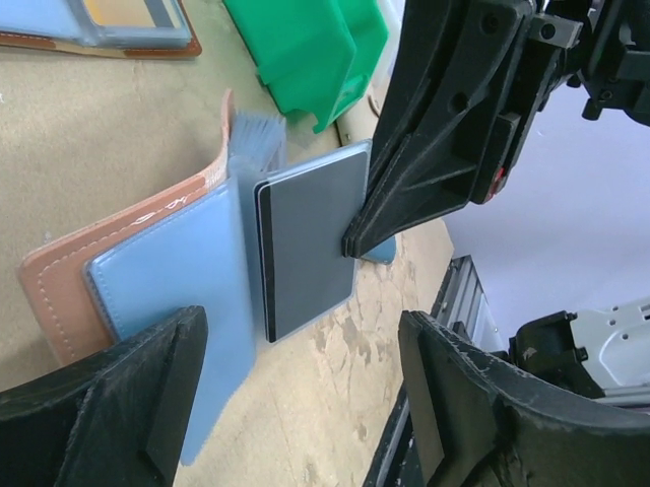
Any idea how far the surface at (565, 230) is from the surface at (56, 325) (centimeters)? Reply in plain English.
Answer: In the real scene, the surface at (565, 230) and the surface at (56, 325) are separated by 71.6 centimeters, point to point.
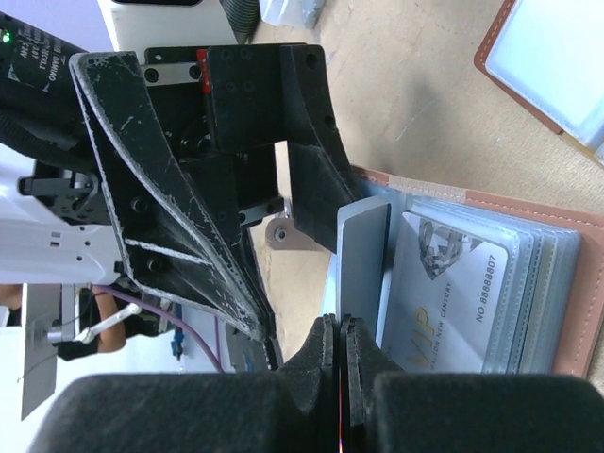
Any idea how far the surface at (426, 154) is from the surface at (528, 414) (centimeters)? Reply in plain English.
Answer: In the real scene, the surface at (426, 154) and the surface at (528, 414) are separated by 20.0 centimeters, point to point.
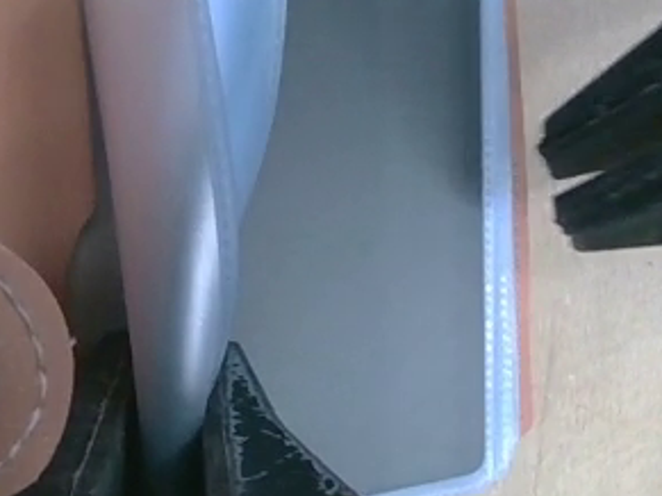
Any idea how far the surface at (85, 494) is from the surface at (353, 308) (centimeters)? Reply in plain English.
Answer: In the real scene, the surface at (85, 494) and the surface at (353, 308) are separated by 8.3 centimeters, point to point.
